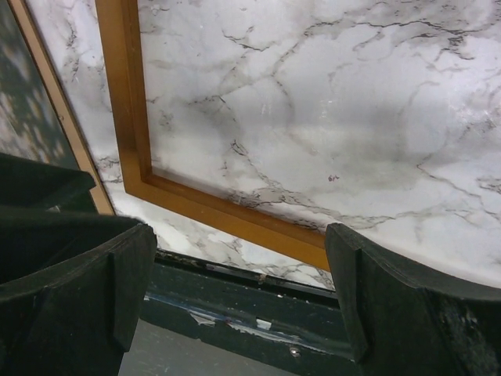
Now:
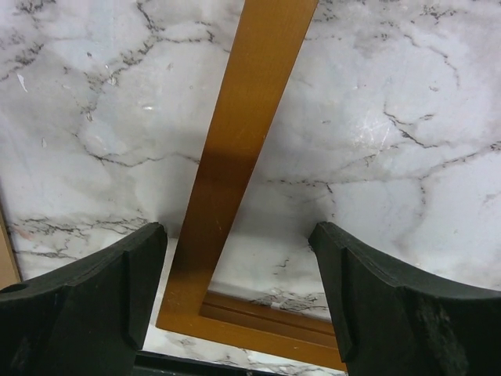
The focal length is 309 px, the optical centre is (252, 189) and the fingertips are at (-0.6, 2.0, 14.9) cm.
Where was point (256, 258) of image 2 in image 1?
[205, 162]
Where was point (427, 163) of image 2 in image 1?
[270, 61]
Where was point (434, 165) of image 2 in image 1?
[275, 62]
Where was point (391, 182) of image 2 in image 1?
[255, 83]
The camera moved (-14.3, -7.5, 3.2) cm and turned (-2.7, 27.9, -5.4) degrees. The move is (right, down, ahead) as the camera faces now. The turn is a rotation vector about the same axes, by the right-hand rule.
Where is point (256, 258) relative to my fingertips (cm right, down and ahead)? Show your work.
Same point in image 1: (205, 162)
Lens distortion: small
Corrected for the turn = (205, 162) rotated by (2.7, -27.9, 5.4) degrees = (27, 125)
Disparity in x = 27 − 256 = -229 px
Pixels from centre = 27 − 252 = -225 px
Depth = (focal length × move right − pixels from centre × move ahead) ÷ disparity = (309 × (-14.3) − (-225) × 3.2) ÷ (-229) = (-4418.7 − (-720)) ÷ (-229) = -3698.7 ÷ (-229) = 16.2 cm
Right of the camera = (x − centre x) × depth ÷ focal length = (256 − 252) × 16.2 ÷ 309 = 0.2 cm
Down from the camera = (y − centre y) × depth ÷ focal length = (258 − 189) × 16.2 ÷ 309 = 3.6 cm
Offset = (right, down, depth) − fingertips = (0.2, 3.6, 16.2) − (-0.6, 2.0, 14.9) = (0.8, 1.6, 1.3) cm
Is that point where the fingertips would close? no
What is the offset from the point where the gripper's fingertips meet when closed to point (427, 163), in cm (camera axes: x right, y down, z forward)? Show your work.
Same point in image 1: (270, 61)
Lens distortion: small
Corrected for the turn = (270, 61) rotated by (2.7, -27.9, 5.4) degrees = (125, 26)
Disparity in x = 125 − 427 = -302 px
Pixels from centre = 125 − 252 = -127 px
Depth = (focal length × move right − pixels from centre × move ahead) ÷ disparity = (309 × (-14.3) − (-127) × 3.2) ÷ (-302) = (-4418.7 − (-406.4)) ÷ (-302) = -4012.3 ÷ (-302) = 13.3 cm
Right of the camera = (x − centre x) × depth ÷ focal length = (427 − 252) × 13.3 ÷ 309 = 7.5 cm
Down from the camera = (y − centre y) × depth ÷ focal length = (163 − 189) × 13.3 ÷ 309 = -1.1 cm
Offset = (right, down, depth) − fingertips = (7.5, -1.1, 13.3) − (-0.6, 2.0, 14.9) = (8.1, -3.1, -1.6) cm
Is that point where the fingertips would close? no
